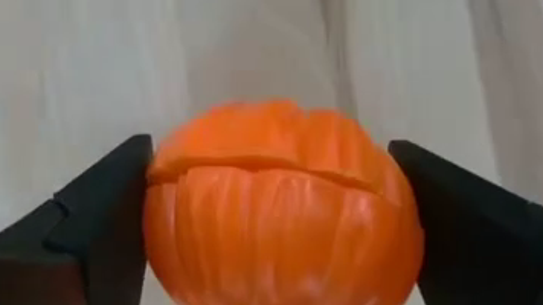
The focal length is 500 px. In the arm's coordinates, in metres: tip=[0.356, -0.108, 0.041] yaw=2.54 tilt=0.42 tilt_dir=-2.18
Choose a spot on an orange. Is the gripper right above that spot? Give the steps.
Orange: at (281, 220)
Where the gripper would land: (285, 167)
Error right in the image ~ -0.004 m
Error up in the image ~ -0.005 m
Image right, in the arm's axes = (cos(yaw), sin(yaw)) = (cos(2.54), sin(2.54)) = (-0.824, 0.566)
Image up, in the arm's axes = (-sin(yaw), cos(yaw)) = (-0.566, -0.824)
Move = error right * image right + error up * image up = -0.004 * (-0.824, 0.566) + (-0.005) * (-0.566, -0.824) = (0.006, 0.002) m
Target = tip + move = (0.356, -0.108) + (0.006, 0.002) = (0.362, -0.106) m
Distance to move = sqrt(0.006**2 + 0.002**2) = 0.006 m
Lined up (within 0.02 m)? 0.006 < 0.02, so yes
